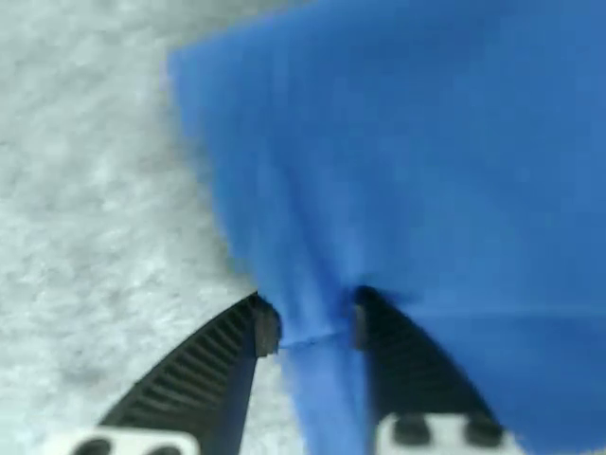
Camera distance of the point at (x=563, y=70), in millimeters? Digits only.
98

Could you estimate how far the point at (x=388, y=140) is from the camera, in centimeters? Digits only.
9.8

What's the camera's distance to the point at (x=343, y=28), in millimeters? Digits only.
92

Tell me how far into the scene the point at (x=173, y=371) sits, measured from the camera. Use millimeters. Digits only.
96

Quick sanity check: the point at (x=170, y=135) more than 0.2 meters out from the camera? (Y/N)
N

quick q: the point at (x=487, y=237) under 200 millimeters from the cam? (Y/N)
Y

